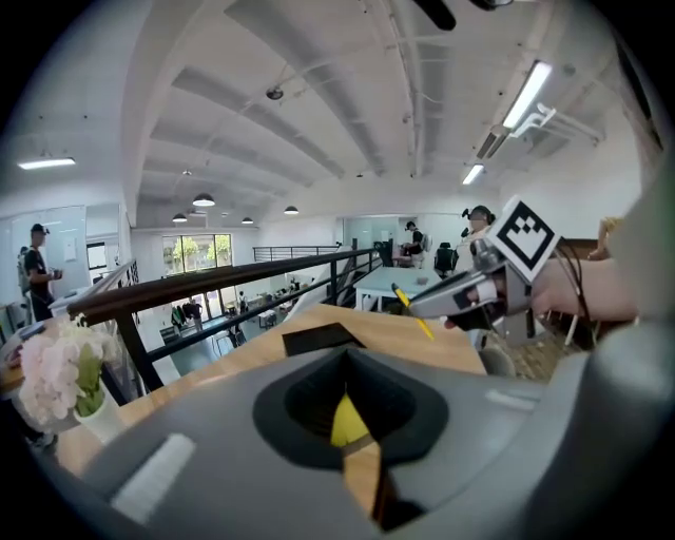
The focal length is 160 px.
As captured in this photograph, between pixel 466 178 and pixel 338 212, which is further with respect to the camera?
pixel 338 212

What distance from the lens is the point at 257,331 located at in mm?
6223

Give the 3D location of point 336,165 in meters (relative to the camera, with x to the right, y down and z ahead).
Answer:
(-0.122, -3.552, 4.843)

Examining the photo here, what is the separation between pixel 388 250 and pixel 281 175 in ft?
14.679

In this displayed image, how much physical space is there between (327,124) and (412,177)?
131.10 inches

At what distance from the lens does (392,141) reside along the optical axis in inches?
125.29

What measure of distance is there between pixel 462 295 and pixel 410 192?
5814 mm

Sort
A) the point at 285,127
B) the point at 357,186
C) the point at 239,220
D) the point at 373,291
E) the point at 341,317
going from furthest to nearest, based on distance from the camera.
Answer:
the point at 239,220 > the point at 357,186 > the point at 285,127 > the point at 373,291 > the point at 341,317

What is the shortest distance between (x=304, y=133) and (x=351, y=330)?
4.347 metres

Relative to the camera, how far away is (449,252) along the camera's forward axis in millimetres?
4475

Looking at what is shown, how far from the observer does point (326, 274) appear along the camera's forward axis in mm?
4124

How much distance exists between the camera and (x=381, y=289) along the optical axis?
1.293 metres

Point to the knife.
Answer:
(423,325)

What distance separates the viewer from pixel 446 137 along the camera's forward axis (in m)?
2.504

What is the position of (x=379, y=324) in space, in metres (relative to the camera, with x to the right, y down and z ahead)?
(0.174, 0.249, 0.683)

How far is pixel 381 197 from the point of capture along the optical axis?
5239mm

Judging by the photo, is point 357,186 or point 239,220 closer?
point 357,186

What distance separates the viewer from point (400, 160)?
406.7 centimetres
